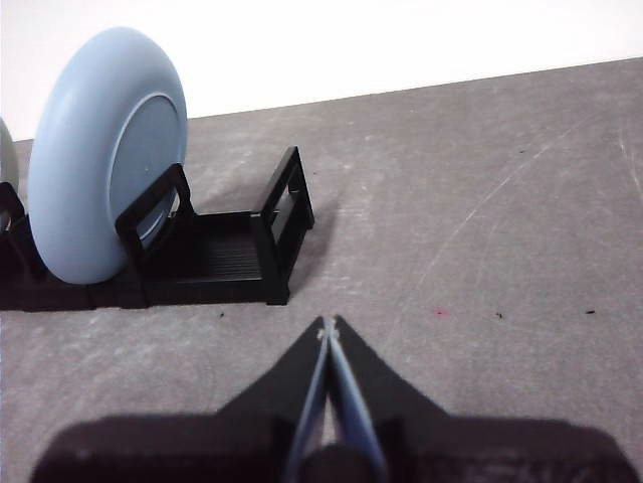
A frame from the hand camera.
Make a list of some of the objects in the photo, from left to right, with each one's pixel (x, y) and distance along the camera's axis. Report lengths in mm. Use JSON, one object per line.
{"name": "light blue plate", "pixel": [115, 118], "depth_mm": 294}
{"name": "black dish rack", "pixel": [251, 256], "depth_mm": 395}

